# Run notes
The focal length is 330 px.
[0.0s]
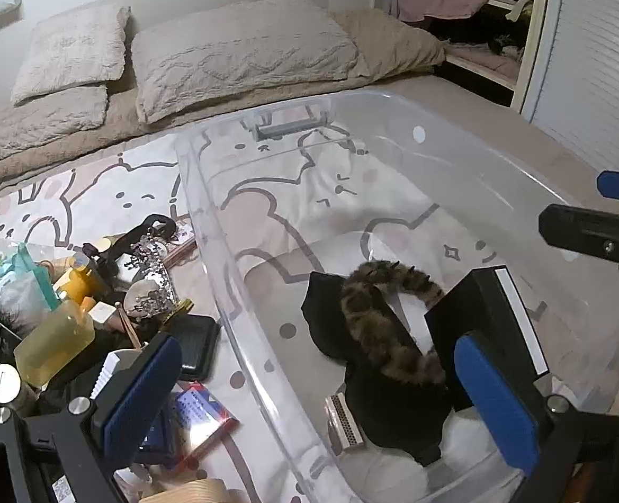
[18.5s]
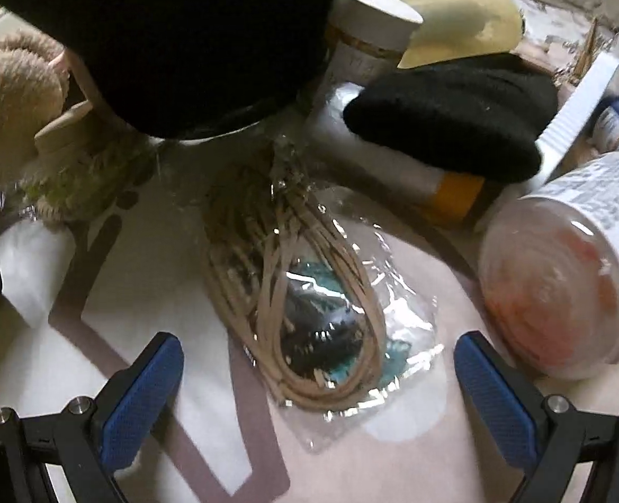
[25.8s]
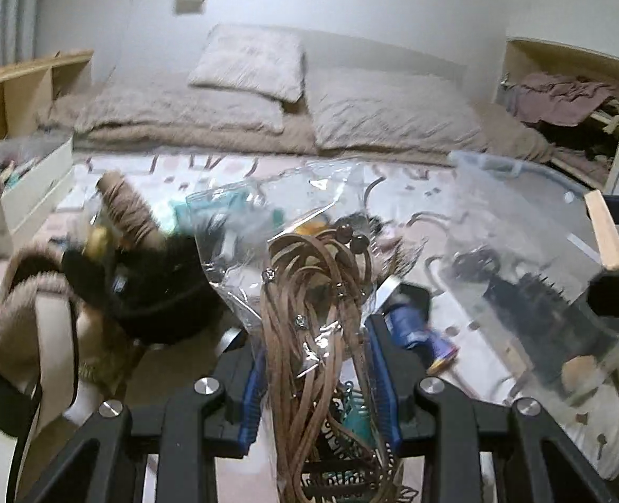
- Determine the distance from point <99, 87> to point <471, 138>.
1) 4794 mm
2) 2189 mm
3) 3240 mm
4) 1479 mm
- 4
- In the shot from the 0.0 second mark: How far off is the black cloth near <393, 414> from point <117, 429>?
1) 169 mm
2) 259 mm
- 2
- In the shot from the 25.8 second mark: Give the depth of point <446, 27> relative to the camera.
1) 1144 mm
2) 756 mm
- 1
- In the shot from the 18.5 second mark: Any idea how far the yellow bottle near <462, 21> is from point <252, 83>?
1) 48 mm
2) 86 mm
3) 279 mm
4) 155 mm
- 4
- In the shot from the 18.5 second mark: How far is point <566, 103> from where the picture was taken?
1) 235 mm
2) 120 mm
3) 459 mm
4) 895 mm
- 2
